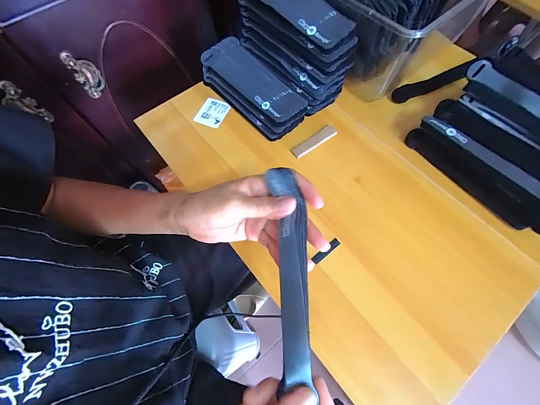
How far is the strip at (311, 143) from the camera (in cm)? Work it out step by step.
Edges: (293, 155), (334, 127)
Actual span ≈ 8.4 cm
Span in pixels = √((334 − 293)² + (155 − 127)²) = 50 px
Focal length ≈ 250 px
Distance = focal length × actual span / span in pixels = 250 × 8.4 / 50 = 42.0 cm
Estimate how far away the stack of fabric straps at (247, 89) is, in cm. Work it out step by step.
Edges: (207, 49), (294, 128)
Actual span ≈ 20.5 cm
Span in pixels = √((294 − 207)² + (128 − 49)²) = 118 px
Distance = focal length × actual span / span in pixels = 250 × 20.5 / 118 = 43.4 cm
